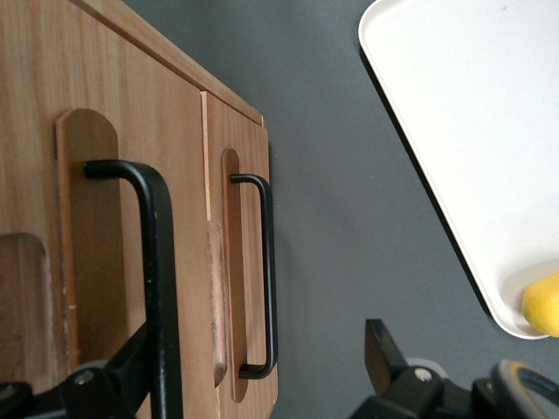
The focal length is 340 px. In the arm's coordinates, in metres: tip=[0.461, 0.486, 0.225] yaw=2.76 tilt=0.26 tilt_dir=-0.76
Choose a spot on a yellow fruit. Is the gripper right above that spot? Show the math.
Yellow fruit: pixel (540, 298)
Where the gripper would land: (327, 248)
Gap right in the picture ~ 0.200 m
Gap up in the picture ~ -0.038 m
Picture right, in the arm's axes = (cos(yaw), sin(yaw)) = (cos(2.76), sin(2.76)) = (-0.928, 0.372)
Picture up, in the arm's axes = (-sin(yaw), cos(yaw)) = (-0.372, -0.928)
Move = gap right * picture right + gap up * picture up = 0.200 * (-0.928, 0.372) + (-0.038) * (-0.372, -0.928) = (-0.171, 0.110) m
New position = tip + move = (0.461, 0.486) + (-0.171, 0.110) = (0.290, 0.596) m
Distance to move = sqrt((-0.171)**2 + 0.110**2) = 0.203 m
Lined up (within 0.02 m)? 0.203 >= 0.02, so no
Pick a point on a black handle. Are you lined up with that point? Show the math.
Black handle: pixel (249, 371)
Where the gripper would land: (327, 248)
Gap right in the picture ~ -0.050 m
Gap up in the picture ~ -0.086 m
Picture right, in the arm's axes = (cos(yaw), sin(yaw)) = (cos(2.76), sin(2.76)) = (-0.928, 0.372)
Picture up, in the arm's axes = (-sin(yaw), cos(yaw)) = (-0.372, -0.928)
Move = gap right * picture right + gap up * picture up = -0.050 * (-0.928, 0.372) + (-0.086) * (-0.372, -0.928) = (0.078, 0.061) m
New position = tip + move = (0.461, 0.486) + (0.078, 0.061) = (0.539, 0.547) m
Distance to move = sqrt(0.078**2 + 0.061**2) = 0.099 m
Lined up (within 0.02 m)? 0.099 >= 0.02, so no
